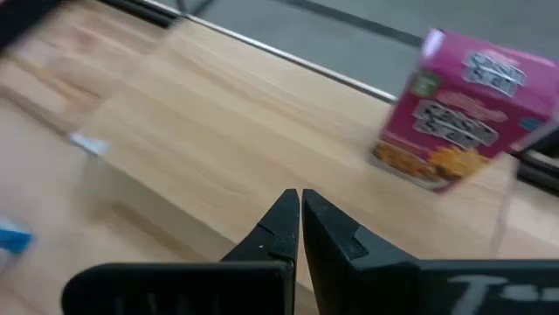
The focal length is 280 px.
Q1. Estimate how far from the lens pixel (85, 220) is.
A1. Looks like 300 mm.

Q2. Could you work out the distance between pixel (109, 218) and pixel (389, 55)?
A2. Close to 1496 mm.

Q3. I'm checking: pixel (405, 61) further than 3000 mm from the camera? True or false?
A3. False

